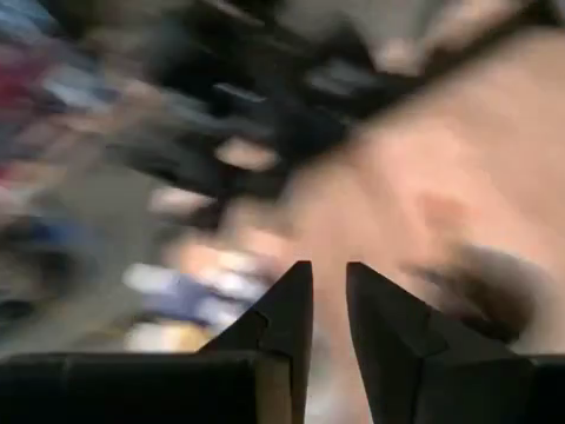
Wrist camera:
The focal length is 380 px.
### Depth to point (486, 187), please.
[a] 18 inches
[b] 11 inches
[a] 18 inches

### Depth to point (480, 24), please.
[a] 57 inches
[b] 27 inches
[b] 27 inches

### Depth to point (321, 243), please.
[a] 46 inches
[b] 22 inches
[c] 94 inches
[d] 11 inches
[b] 22 inches

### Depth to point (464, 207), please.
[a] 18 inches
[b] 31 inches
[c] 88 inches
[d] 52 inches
[a] 18 inches

